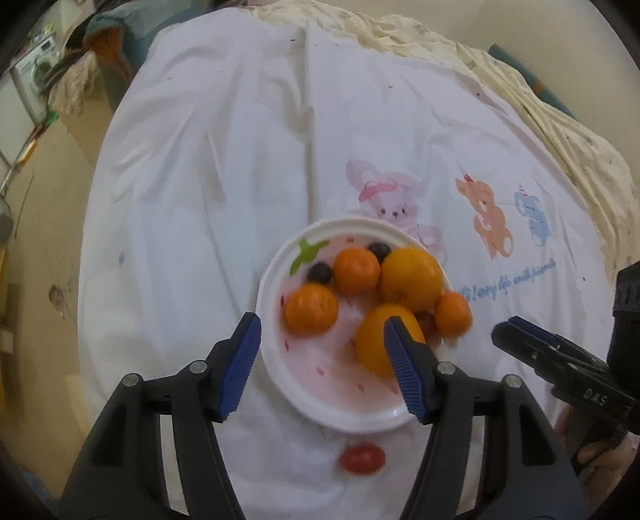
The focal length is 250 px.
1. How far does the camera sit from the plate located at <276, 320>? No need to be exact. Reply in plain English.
The camera is 8 inches from the plate located at <276, 320>.
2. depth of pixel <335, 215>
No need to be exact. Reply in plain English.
10 inches.
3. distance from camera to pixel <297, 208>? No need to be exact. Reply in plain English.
I'd estimate 10 inches.
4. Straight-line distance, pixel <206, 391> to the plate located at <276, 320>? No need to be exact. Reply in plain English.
Roughly 5 inches in a straight line.
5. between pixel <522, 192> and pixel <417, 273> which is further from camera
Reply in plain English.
Pixel <522, 192> is further.
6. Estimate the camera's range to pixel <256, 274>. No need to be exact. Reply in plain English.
Approximately 8 inches.
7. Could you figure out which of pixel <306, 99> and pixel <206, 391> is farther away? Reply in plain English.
Pixel <306, 99> is farther.
